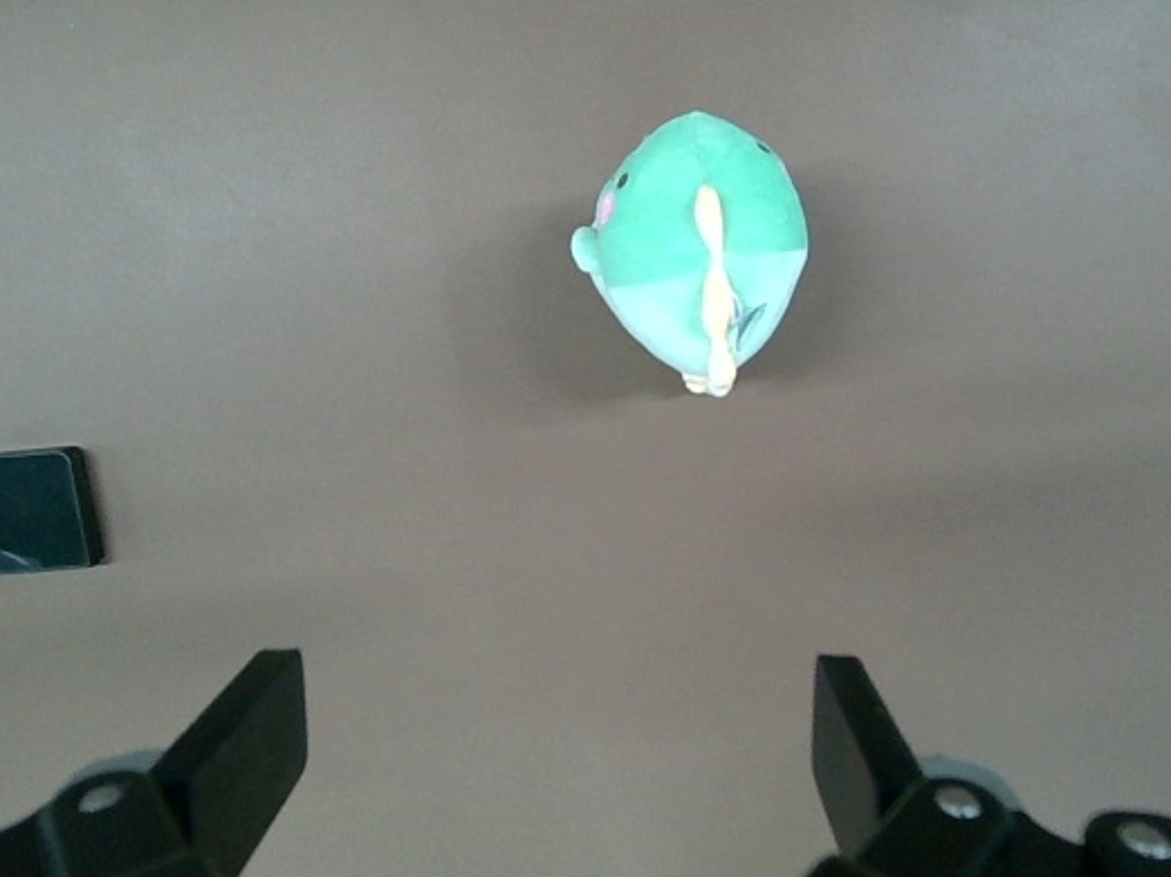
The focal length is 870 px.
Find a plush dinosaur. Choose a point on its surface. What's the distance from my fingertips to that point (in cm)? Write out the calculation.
Where the fingertips would meet: pixel (567, 676), depth: about 16.4 cm
Plush dinosaur: pixel (692, 250), depth: about 39.6 cm
Forward = object depth - fingertip depth = 39.6 - 16.4 = 23.2 cm
Right of the fingertips: about 4.1 cm
Down from the fingertips: about -11.0 cm
Distance = sqrt(forward^2 + right^2 + down^2) = sqrt(23.2^2 + 4.1^2 + (-11.0)^2) = 26.0 cm
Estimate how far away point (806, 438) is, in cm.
58.5
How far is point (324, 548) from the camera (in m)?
0.601
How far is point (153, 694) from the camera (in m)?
0.617
